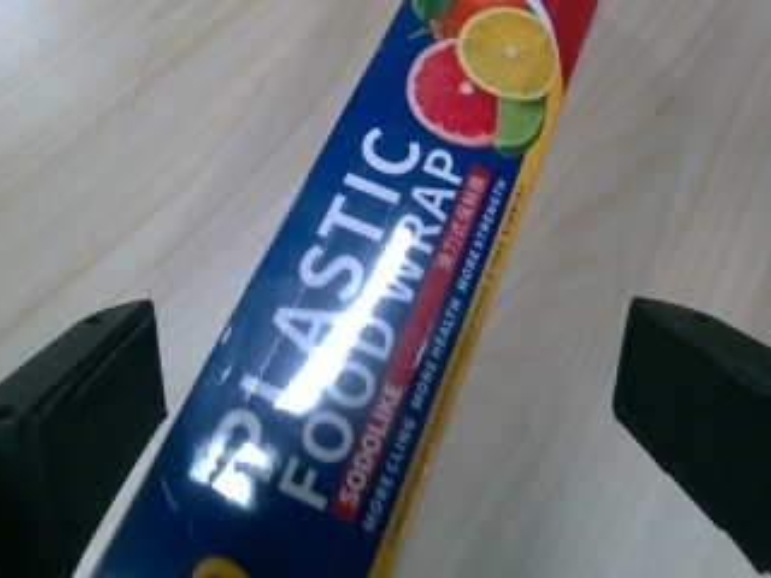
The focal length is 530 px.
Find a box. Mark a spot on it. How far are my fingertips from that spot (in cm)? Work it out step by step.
Where the fingertips would meet: pixel (382, 324), depth ≈ 11.4 cm
Box: pixel (278, 494), depth ≈ 9.8 cm
Ahead = object depth - fingertip depth = 9.8 - 11.4 = -1.6 cm
Right of the fingertips ≈ -2.1 cm
Down from the fingertips ≈ 3.1 cm
Distance = sqrt(ahead^2 + right^2 + down^2) = sqrt((-1.6)^2 + (-2.1)^2 + 3.1^2) = 4.1 cm
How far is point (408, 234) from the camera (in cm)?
11.7
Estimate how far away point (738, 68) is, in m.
0.22
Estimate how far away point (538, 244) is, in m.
0.18
